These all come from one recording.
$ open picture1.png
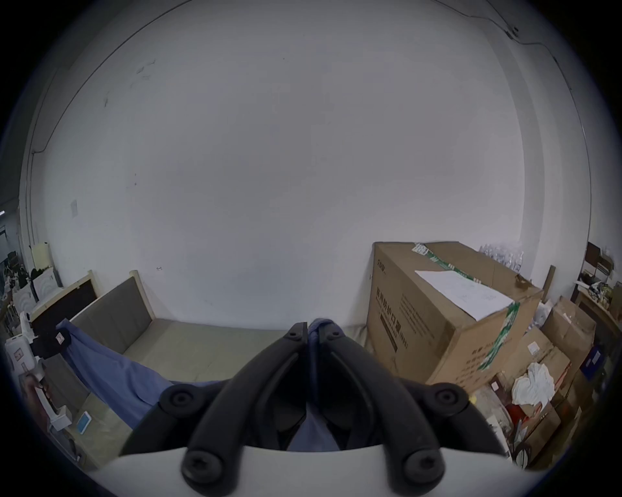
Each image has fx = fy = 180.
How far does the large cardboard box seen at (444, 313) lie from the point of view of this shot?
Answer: 337 millimetres
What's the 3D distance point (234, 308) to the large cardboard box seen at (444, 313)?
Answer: 1004 millimetres
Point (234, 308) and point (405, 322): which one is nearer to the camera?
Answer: point (405, 322)
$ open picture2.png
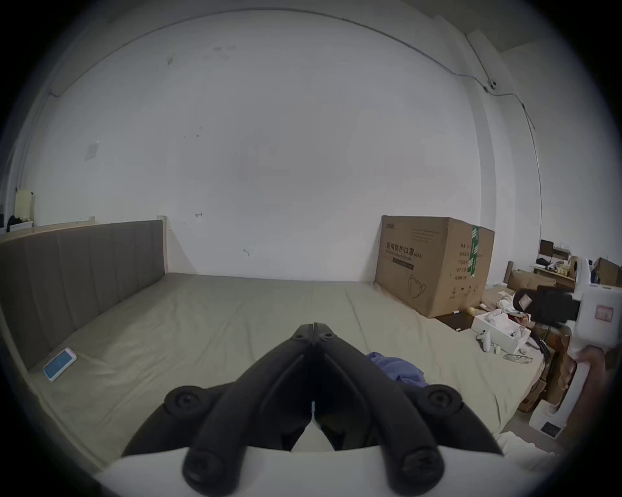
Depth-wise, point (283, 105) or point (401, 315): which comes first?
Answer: point (401, 315)
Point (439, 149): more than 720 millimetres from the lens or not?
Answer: yes
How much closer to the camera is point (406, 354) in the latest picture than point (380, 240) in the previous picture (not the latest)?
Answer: 358 millimetres
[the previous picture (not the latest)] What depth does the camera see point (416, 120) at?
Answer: 660 millimetres
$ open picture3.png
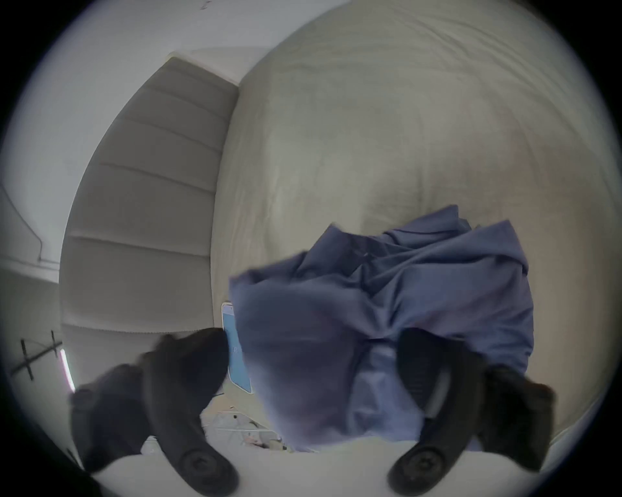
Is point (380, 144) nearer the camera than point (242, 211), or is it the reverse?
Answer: point (380, 144)
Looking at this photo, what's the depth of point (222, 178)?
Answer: 351 millimetres
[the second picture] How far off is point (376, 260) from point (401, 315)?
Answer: 580 millimetres
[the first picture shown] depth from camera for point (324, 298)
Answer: 954 millimetres
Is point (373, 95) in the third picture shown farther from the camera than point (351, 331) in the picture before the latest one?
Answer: no
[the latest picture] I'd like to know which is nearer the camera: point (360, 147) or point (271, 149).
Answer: point (360, 147)
